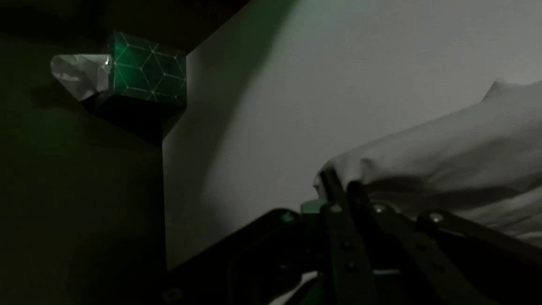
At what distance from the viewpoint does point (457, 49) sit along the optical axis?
0.970 feet

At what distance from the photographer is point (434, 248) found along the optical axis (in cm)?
9.6

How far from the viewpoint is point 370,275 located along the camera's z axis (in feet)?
0.281

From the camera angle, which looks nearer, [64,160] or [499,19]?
[499,19]

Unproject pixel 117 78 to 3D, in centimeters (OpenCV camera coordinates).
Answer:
(-25.2, -12.2, 57.0)

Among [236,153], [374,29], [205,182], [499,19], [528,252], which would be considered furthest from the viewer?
[205,182]

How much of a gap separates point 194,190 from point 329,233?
0.529 metres

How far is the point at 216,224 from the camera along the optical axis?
55.1 centimetres

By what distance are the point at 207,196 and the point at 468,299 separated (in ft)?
1.727

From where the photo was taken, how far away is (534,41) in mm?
256

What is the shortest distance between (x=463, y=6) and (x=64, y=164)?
24.48 inches

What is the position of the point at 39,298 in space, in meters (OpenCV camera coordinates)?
(-0.360, 0.227, 0.533)

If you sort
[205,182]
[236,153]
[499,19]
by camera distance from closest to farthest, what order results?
[499,19], [236,153], [205,182]

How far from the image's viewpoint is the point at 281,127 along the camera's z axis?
0.454 metres

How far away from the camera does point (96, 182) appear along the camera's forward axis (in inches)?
24.68

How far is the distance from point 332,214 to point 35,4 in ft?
2.396

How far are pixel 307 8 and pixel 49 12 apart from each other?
50.3cm

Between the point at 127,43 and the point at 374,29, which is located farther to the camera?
the point at 127,43

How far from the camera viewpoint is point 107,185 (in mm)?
639

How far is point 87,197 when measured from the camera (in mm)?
612

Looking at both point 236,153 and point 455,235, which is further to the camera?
point 236,153

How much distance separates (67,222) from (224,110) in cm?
32.9

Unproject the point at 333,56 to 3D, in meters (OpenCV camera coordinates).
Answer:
(0.072, -0.110, 0.396)
